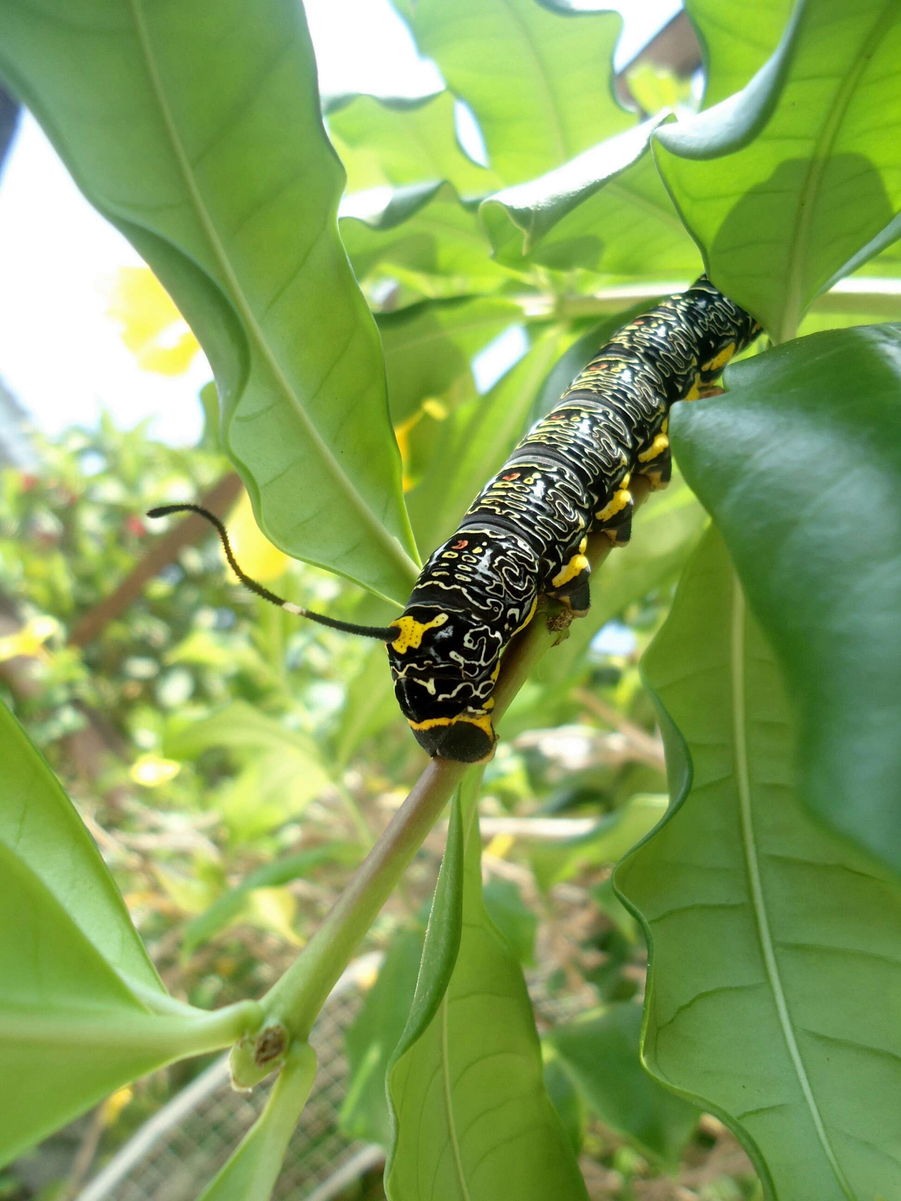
Quick one: depth of the plant stem at x=396, y=852? A rough figure will do. Don't use digits. Answer: one hundred twenty-nine millimetres
